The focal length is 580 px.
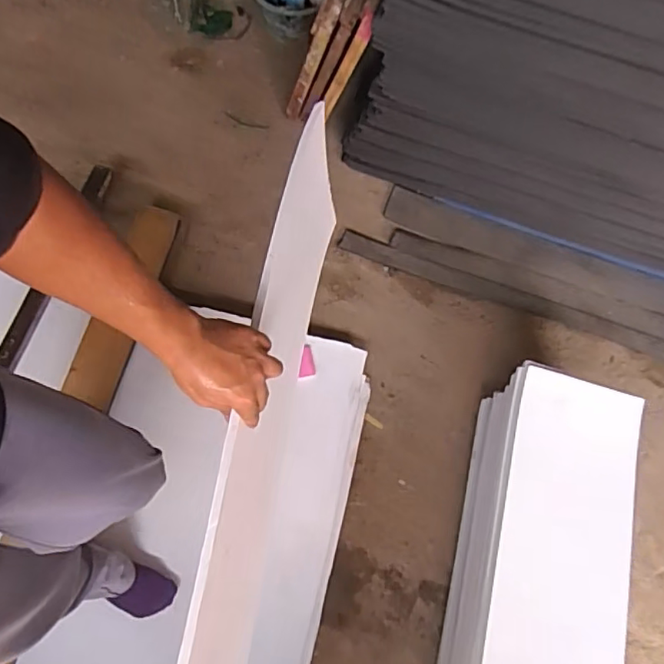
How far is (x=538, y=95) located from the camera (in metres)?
1.388

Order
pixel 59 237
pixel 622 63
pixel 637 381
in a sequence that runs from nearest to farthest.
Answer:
pixel 59 237 < pixel 622 63 < pixel 637 381

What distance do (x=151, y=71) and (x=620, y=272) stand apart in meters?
1.530

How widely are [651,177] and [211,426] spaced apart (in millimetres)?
1251

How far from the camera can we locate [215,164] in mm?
1790

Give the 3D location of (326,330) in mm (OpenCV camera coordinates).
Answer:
(-17, 1, 1554)

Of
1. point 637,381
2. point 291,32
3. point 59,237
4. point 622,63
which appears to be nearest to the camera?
point 59,237

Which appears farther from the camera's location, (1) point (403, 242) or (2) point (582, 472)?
(1) point (403, 242)

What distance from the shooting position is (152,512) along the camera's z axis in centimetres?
141.6

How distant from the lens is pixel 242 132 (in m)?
1.831

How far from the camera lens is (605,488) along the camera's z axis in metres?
1.274

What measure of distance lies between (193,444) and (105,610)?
0.446 meters

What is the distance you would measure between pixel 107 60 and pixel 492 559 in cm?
181.4

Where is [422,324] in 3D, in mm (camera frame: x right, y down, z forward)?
(248, -16, 1623)

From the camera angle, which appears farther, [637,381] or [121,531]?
[637,381]

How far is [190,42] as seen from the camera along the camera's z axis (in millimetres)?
1892

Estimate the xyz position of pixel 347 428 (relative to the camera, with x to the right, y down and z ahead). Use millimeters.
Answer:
(38, 249, 1467)

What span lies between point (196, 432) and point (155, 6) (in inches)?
53.37

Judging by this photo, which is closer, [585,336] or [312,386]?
[312,386]

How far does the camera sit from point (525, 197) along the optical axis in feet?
5.368

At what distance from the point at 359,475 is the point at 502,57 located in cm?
103.8

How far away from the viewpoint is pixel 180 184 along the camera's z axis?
1.758 metres

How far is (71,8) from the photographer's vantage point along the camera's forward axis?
185.6 cm
